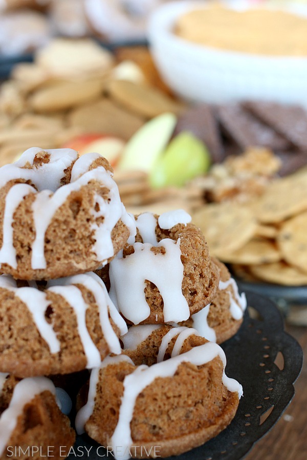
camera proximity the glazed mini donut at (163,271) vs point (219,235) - the glazed mini donut at (163,271)
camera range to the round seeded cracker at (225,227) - 557 mm
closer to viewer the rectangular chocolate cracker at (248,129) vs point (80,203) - point (80,203)
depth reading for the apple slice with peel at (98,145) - 637 mm
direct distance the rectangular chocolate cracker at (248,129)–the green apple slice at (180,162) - 69 mm
